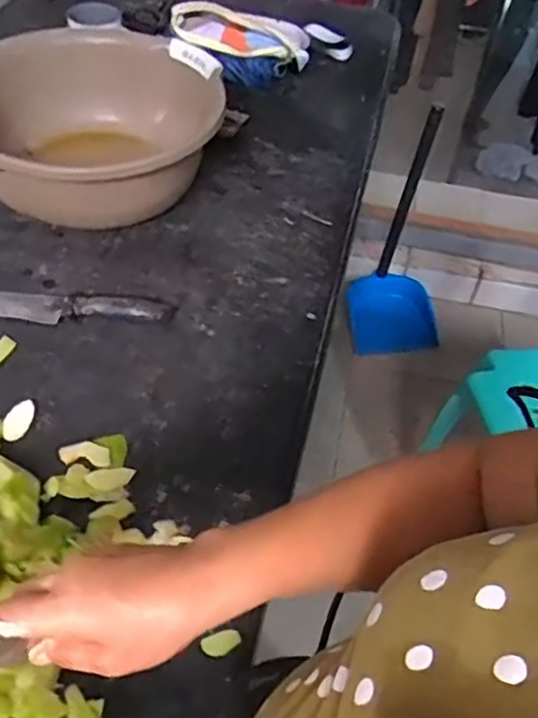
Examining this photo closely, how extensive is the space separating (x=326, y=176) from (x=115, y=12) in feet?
1.410

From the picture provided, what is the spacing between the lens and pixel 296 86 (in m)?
1.149

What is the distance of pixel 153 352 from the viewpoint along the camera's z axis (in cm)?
77.1

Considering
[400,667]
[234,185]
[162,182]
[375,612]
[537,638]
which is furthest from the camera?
[234,185]

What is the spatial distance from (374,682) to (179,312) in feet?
2.009

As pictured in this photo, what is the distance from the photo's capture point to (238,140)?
1085mm

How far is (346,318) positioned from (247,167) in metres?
0.921

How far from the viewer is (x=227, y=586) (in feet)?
1.158

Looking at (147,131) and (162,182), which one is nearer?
(162,182)

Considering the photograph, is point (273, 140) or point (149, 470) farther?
point (273, 140)

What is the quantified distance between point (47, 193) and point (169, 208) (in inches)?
5.99

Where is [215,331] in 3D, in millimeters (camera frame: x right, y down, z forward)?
(-64, -32, 800)

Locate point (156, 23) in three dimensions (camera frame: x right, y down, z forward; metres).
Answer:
(-0.195, -0.582, 1.203)

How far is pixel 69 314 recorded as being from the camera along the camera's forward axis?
30.88 inches

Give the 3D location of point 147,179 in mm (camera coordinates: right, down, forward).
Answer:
(-149, -220, 839)

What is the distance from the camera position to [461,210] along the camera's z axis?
2055mm

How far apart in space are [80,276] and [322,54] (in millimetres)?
709

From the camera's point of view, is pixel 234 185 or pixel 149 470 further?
pixel 234 185

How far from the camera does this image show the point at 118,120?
1023 mm

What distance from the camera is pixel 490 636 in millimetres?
226

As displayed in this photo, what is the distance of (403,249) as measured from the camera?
6.357 ft

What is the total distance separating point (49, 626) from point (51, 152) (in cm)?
84.8

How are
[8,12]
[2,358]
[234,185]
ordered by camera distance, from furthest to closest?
1. [8,12]
2. [234,185]
3. [2,358]
